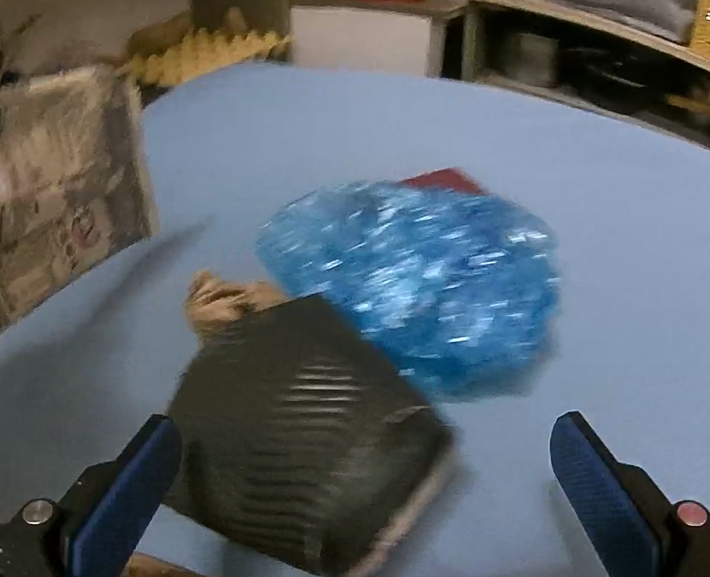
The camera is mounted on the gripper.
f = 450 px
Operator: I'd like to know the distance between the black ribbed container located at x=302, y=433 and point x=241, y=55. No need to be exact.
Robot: Close to 0.81 m.
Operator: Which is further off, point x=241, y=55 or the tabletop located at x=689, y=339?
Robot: It would be point x=241, y=55.
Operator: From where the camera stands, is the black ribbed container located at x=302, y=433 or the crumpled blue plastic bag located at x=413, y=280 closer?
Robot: The nearer one is the black ribbed container.
